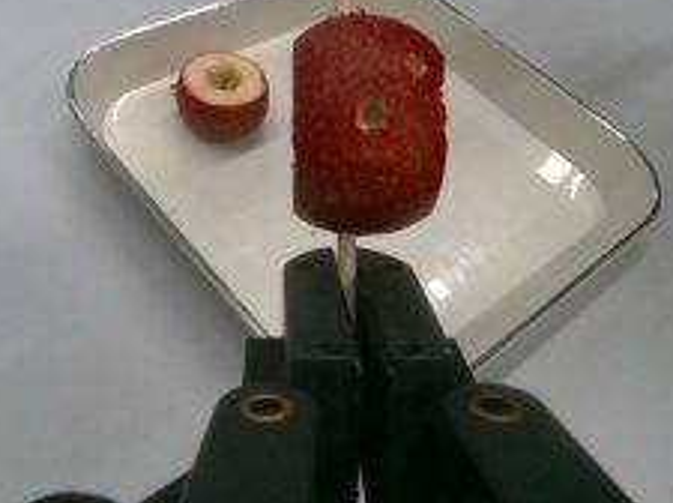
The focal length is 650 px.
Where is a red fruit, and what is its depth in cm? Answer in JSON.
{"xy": [369, 64], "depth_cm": 8.4}
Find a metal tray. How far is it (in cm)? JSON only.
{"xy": [551, 187], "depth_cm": 22.3}
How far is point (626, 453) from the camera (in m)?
0.17
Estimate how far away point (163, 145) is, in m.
0.21
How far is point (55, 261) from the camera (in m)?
0.18
